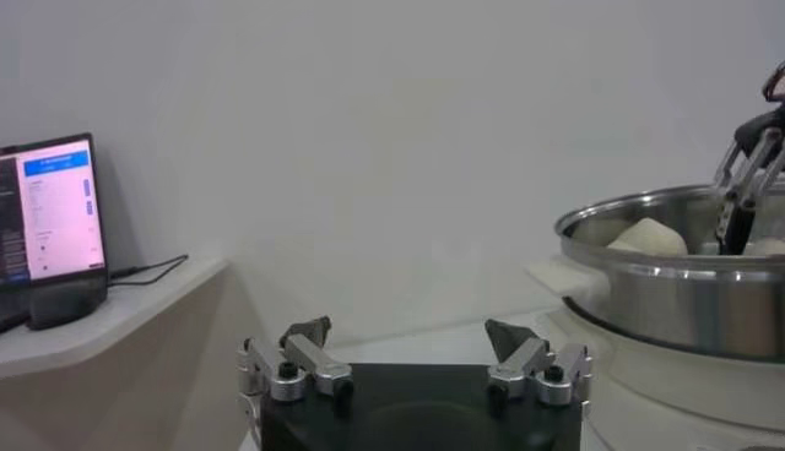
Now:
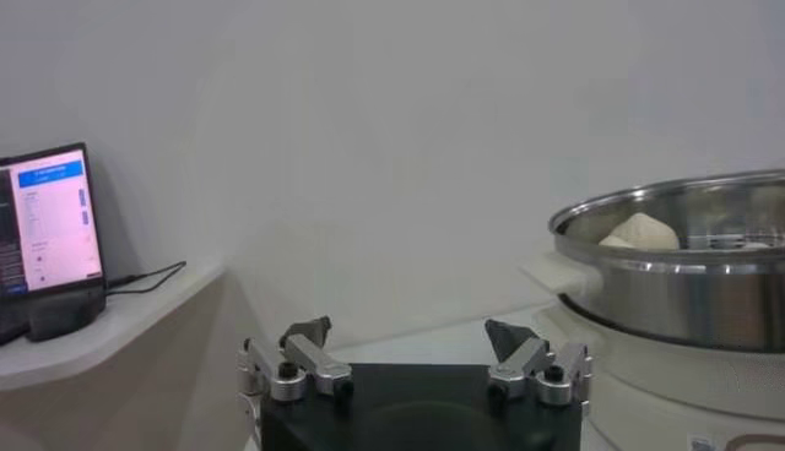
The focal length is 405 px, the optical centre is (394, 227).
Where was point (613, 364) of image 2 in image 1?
[617, 370]
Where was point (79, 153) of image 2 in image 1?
[84, 144]
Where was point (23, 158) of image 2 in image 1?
[30, 147]
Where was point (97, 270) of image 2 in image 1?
[99, 260]
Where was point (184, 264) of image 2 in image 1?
[186, 257]
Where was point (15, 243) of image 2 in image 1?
[19, 231]
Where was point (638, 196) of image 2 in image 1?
[646, 201]
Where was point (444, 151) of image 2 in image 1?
[450, 151]
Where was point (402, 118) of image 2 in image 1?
[409, 116]
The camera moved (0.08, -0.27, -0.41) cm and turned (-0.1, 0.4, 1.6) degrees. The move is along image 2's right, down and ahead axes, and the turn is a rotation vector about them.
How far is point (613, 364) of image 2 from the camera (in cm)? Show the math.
Same point in image 1: (617, 370)
Lens distortion: small
Without the rotation = (617, 370) rotated by (0.1, -0.4, -1.6) degrees = (617, 362)
Parallax in x = 617 - 613 = 4 px, too small to triangulate
Depth: about 35.5 cm
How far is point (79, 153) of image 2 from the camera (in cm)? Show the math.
Same point in image 1: (84, 144)
Lens distortion: small
Without the rotation = (84, 144) rotated by (0.1, -0.4, -1.6) degrees = (77, 152)
Parallax in x = 77 - 79 = -2 px, too small to triangulate
Depth: about 68.5 cm
